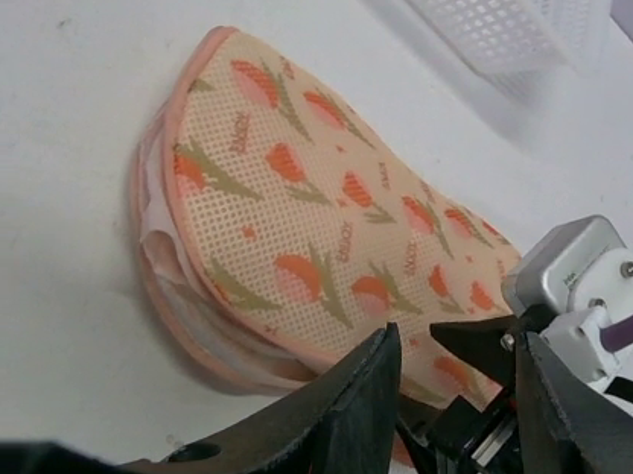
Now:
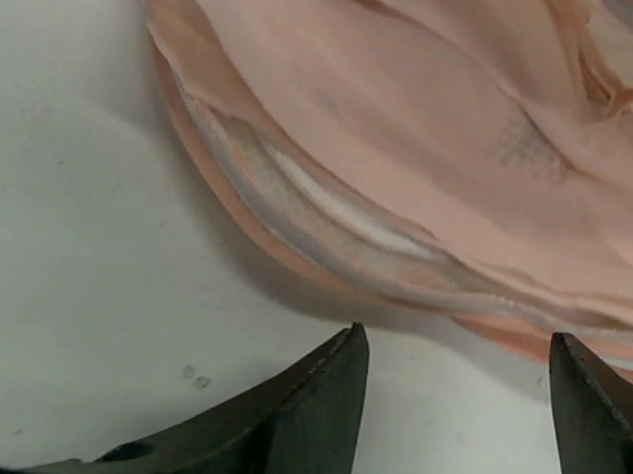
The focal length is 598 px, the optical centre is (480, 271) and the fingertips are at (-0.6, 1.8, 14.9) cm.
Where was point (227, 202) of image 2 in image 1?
[179, 336]
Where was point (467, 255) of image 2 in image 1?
[306, 359]
